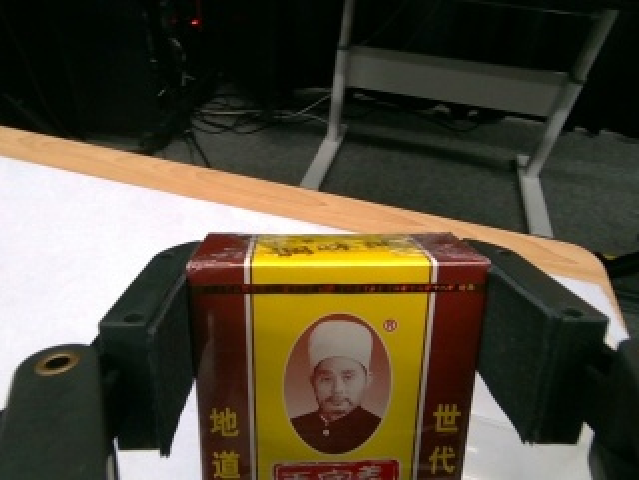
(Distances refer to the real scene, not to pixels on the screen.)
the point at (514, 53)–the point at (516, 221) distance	2.3 feet
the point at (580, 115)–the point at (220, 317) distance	8.0 feet
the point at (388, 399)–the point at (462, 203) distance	5.2 feet
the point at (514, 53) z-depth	5.7 feet
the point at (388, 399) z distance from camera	0.3 feet
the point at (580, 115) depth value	6.9 feet
